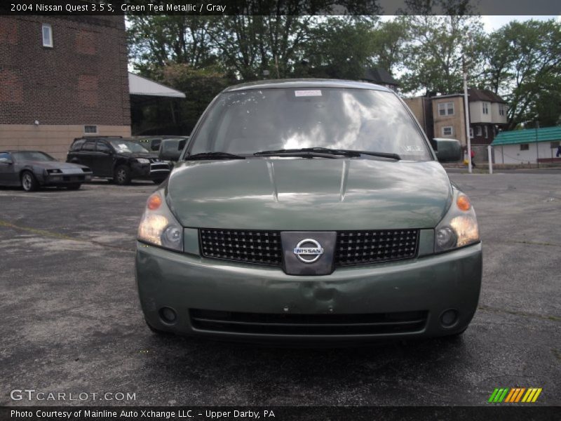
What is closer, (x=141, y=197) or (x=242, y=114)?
(x=242, y=114)

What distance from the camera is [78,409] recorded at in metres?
2.43

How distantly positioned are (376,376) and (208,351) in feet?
3.39

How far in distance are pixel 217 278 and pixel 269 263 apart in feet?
0.89

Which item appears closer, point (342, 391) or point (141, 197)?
point (342, 391)

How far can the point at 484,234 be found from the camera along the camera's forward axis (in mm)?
7281

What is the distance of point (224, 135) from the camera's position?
3.86m

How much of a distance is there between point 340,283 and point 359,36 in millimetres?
43339

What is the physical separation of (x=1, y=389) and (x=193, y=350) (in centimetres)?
104

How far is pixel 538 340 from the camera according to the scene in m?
3.25

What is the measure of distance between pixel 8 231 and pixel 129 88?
23550 millimetres

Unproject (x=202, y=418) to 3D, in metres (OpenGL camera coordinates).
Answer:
(-0.36, -0.96, -2.33)

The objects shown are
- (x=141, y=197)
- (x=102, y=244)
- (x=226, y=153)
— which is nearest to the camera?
(x=226, y=153)

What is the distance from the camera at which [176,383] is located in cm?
267

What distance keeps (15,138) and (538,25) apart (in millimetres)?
57599

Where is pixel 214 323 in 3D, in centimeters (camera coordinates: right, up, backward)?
(-34, -58, -259)

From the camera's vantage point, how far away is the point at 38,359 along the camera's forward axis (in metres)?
2.99

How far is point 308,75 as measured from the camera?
137ft

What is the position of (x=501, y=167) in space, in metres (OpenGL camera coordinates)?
(18.06, 3.53, -41.38)

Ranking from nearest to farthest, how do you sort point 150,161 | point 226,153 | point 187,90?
1. point 226,153
2. point 150,161
3. point 187,90

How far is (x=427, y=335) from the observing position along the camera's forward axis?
2.59 m

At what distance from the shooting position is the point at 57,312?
3.87 m
